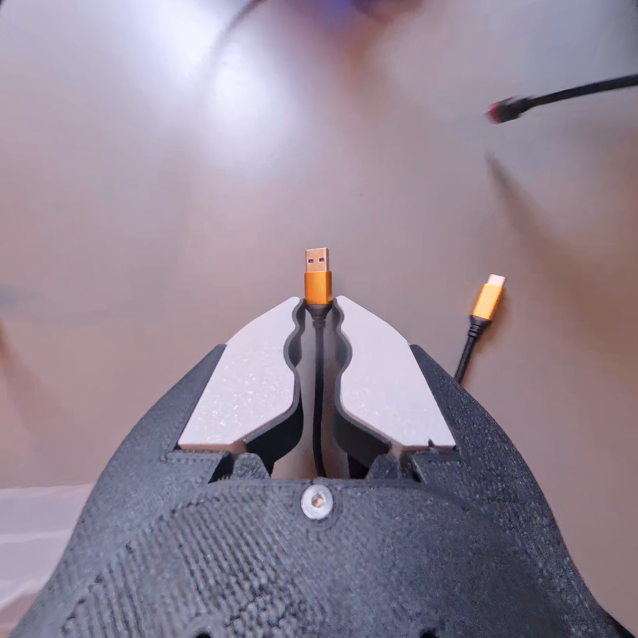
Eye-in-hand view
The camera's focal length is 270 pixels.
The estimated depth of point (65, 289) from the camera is 6.6 inches.
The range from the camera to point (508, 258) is 6.5 inches.
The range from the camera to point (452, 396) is 3.0 inches.
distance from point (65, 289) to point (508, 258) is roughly 10.8 inches
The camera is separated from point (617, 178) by 6.5 inches.
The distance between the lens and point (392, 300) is 6.5 inches.
